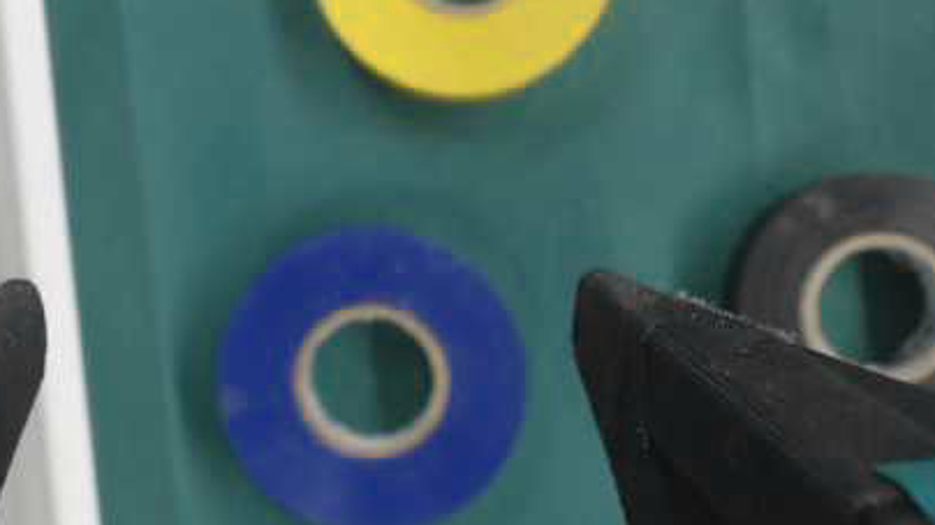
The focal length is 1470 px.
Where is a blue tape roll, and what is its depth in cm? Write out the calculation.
Location: (352, 482)
Endpoints: (221, 381), (524, 381)
Apparent span = 524 - 221 = 303 px
Real span ≈ 7.4 cm
Distance = focal length × real span / apparent span = 1470 × 7.4 / 303 = 35.9 cm
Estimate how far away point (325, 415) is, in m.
0.365
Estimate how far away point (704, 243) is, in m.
0.370
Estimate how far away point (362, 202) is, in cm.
37.6
